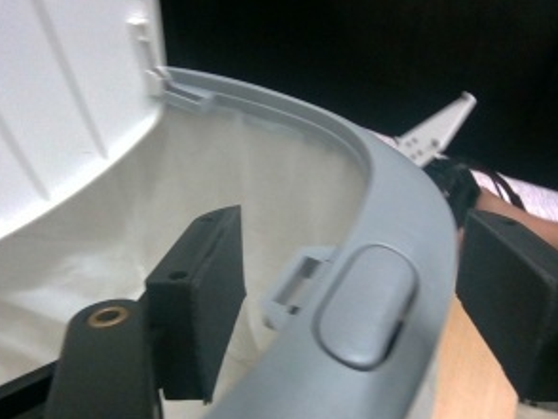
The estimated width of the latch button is 1.9cm.
